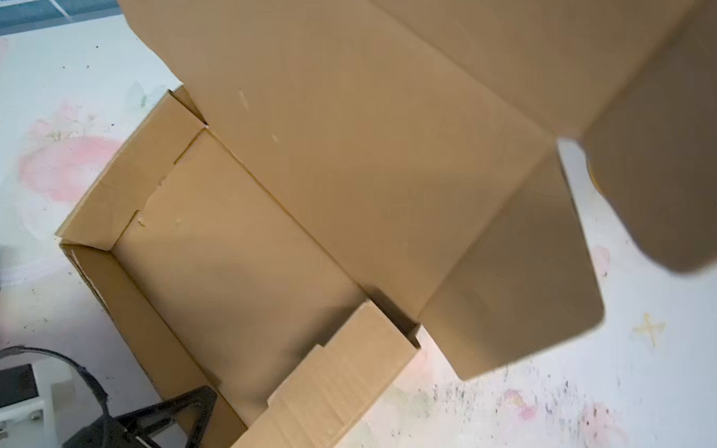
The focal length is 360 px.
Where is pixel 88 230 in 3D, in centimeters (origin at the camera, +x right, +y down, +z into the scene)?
(-25.0, 0.6, 32.4)

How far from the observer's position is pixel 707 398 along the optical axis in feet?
0.917

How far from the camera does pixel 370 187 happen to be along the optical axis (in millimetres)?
164

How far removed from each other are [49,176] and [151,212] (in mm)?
146

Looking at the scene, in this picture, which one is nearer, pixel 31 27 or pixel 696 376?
pixel 696 376

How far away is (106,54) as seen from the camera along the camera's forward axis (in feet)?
1.438

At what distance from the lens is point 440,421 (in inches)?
11.28

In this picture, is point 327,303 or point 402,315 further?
point 327,303

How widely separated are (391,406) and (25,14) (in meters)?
0.641

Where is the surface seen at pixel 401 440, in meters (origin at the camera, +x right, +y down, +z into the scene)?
(0.036, 0.170, 0.284)

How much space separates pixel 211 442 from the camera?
0.257m

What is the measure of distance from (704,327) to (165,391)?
44.0cm

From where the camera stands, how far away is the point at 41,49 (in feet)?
1.478

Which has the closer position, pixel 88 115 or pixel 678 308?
pixel 678 308

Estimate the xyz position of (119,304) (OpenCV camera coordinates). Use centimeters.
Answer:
(-20.9, 6.7, 30.1)

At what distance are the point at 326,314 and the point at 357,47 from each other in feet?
0.775

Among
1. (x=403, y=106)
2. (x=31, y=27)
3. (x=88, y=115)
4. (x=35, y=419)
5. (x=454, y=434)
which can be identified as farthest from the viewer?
(x=31, y=27)

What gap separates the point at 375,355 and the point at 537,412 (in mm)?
157

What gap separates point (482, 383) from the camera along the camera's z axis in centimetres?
29.4

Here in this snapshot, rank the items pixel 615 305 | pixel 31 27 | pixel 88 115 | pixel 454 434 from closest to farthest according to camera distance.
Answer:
pixel 454 434 < pixel 615 305 < pixel 88 115 < pixel 31 27

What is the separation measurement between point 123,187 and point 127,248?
6.1cm

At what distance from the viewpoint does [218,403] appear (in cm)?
29.3

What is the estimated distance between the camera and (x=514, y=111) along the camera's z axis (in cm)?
8.2
